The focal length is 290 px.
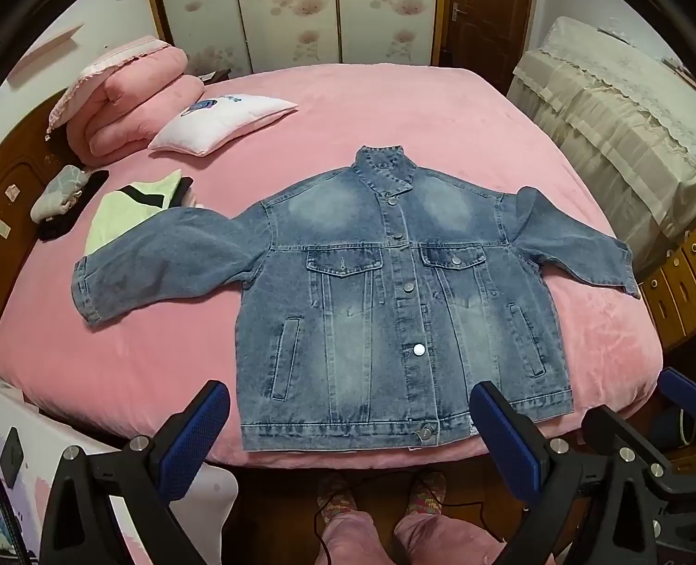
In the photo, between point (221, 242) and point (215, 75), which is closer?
point (221, 242)

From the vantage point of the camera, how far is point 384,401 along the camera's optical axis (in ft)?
1.174

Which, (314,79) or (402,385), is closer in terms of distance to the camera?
(402,385)

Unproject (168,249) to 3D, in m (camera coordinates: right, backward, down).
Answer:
(-0.315, -0.428, -0.063)

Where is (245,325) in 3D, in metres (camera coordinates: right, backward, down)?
(-0.158, -0.417, 0.065)

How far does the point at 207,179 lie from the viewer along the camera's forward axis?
66.4 cm

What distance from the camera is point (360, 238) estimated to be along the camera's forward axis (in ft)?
1.669

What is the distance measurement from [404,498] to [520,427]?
0.858m

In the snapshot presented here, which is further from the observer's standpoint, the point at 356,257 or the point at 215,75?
the point at 215,75

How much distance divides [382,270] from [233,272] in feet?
0.816

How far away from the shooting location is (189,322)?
430 millimetres

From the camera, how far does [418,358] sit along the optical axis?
382 millimetres

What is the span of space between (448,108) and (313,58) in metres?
1.487

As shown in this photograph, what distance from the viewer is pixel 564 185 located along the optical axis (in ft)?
1.976

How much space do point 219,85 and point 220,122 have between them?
0.875 metres

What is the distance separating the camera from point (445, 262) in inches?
18.77

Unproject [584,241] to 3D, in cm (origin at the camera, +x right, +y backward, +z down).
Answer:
(54.7, -48.6, -10.7)

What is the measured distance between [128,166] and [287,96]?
69.2 centimetres

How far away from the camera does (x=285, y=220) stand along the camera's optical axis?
0.545 m

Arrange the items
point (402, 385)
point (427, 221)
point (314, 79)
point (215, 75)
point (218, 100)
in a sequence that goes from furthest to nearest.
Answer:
1. point (215, 75)
2. point (314, 79)
3. point (218, 100)
4. point (427, 221)
5. point (402, 385)

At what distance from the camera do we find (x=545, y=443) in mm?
62

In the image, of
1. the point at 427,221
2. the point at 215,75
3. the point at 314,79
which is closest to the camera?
the point at 427,221

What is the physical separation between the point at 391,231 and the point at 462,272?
148 mm
